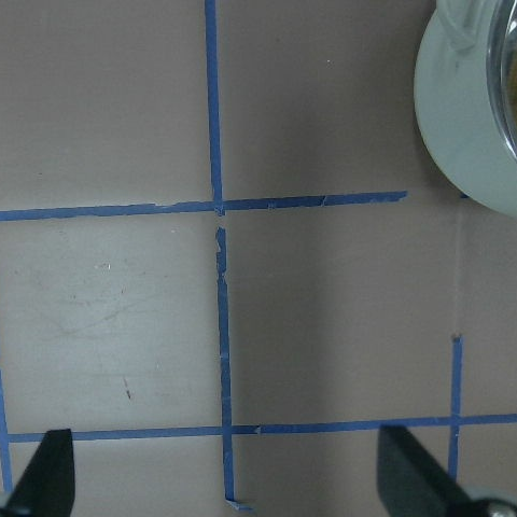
which direction should the robot hand go, and how much, to face the lid straight on
Use m.
0.213 right / 0.192 up
What's the approach-axis offset to the lid from the fingertips? Use m. Just the number.
0.204
